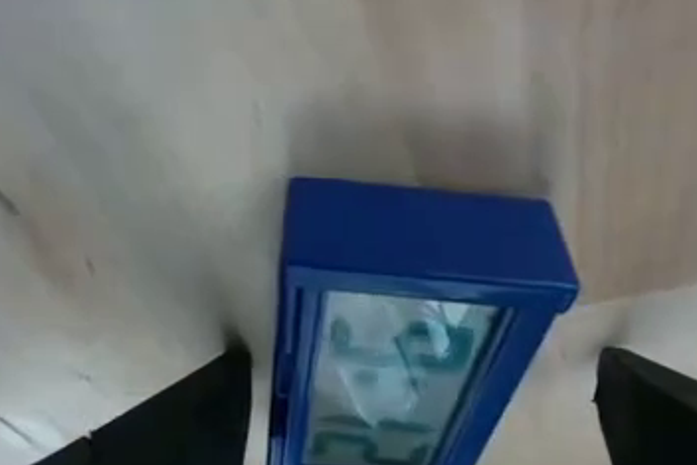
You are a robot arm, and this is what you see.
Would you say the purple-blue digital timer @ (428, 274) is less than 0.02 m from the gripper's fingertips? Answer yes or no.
No.
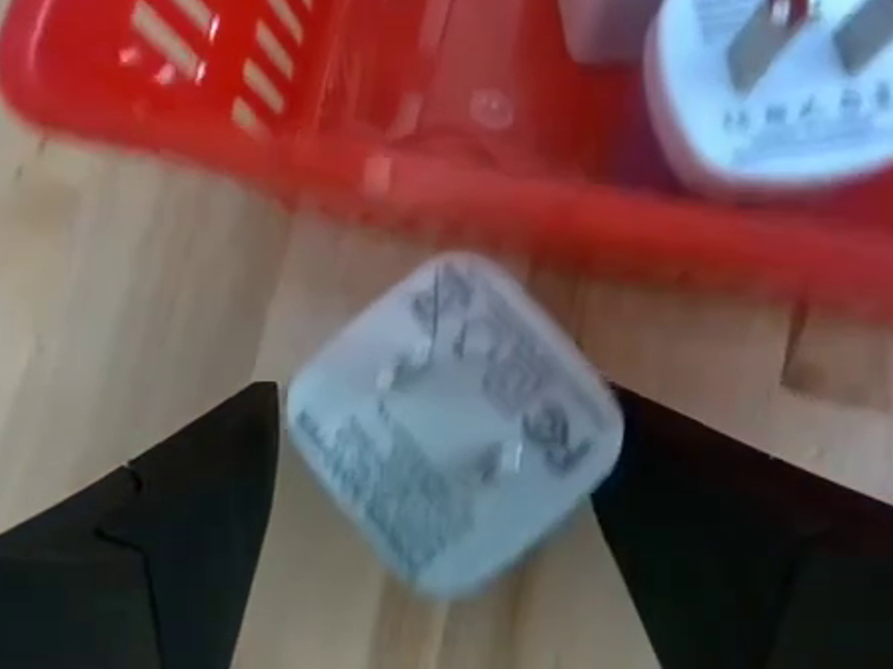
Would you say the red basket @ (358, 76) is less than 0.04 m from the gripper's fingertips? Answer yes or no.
No.
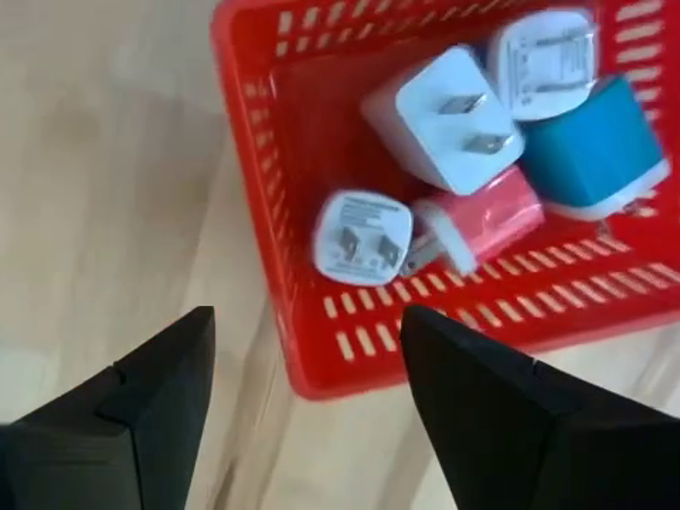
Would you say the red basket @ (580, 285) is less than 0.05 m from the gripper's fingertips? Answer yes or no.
No.
